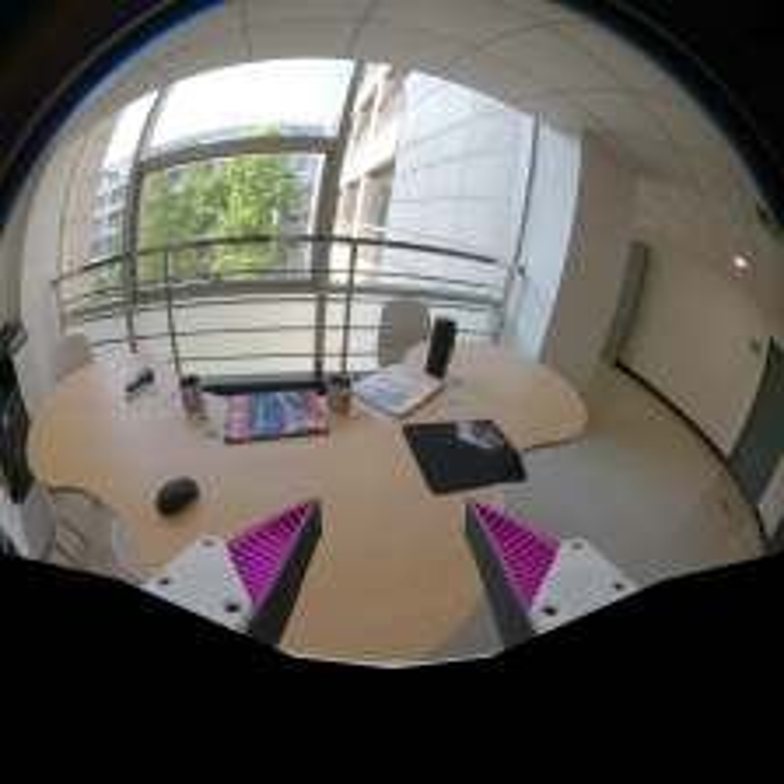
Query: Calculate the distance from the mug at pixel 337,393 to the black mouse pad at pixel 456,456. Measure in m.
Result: 0.356 m
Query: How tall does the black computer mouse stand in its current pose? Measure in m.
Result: 0.034 m
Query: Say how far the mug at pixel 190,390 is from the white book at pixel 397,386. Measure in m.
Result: 0.639 m
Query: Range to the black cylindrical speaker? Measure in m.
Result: 1.051 m
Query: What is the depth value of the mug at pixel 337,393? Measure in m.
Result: 0.822 m
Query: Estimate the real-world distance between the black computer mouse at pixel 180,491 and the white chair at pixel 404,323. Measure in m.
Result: 1.545 m
